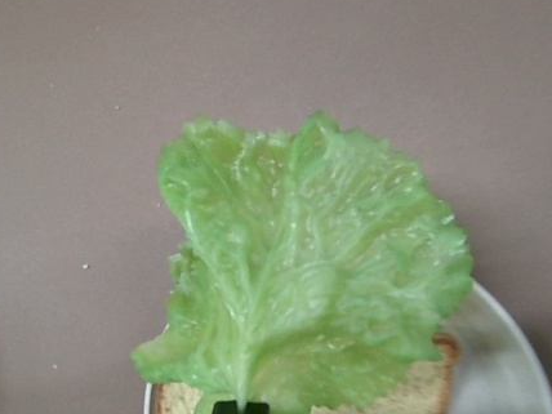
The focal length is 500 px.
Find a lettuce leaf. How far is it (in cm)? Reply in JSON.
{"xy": [320, 268], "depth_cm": 14.8}
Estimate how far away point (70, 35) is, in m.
0.313
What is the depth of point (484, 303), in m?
0.219
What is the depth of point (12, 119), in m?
0.324
